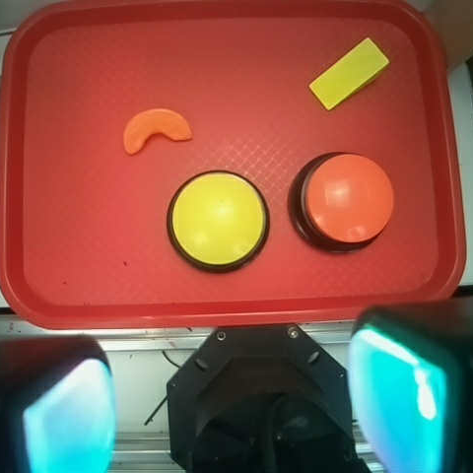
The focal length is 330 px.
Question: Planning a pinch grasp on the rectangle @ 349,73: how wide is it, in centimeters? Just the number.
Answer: 3.2

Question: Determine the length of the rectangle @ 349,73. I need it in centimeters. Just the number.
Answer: 7.0

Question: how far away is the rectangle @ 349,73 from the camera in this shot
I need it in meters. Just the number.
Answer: 0.285

